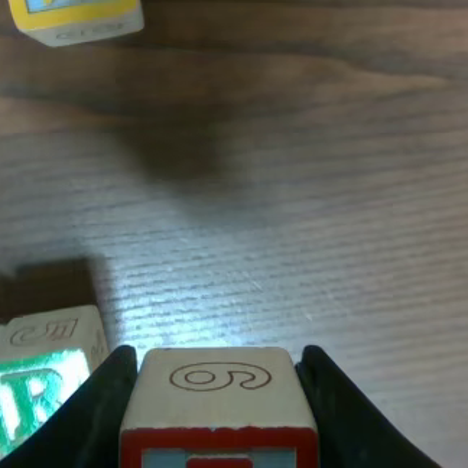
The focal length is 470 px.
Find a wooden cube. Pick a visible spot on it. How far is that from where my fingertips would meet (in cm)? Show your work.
Where the fingertips would meet: pixel (206, 374), depth ≈ 9.5 cm
Wooden cube: pixel (215, 399), depth ≈ 7.4 cm
Ahead = object depth - fingertip depth = 7.4 - 9.5 = -2.1 cm
Right of the fingertips ≈ 0.2 cm
Down from the fingertips ≈ -0.4 cm
Total distance = √(ahead² + right² + down²) = √((-2.1)² + 0.2² + (-0.4)²) = 2.1 cm
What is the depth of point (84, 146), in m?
0.147
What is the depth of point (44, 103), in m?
0.143
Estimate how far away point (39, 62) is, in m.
0.140
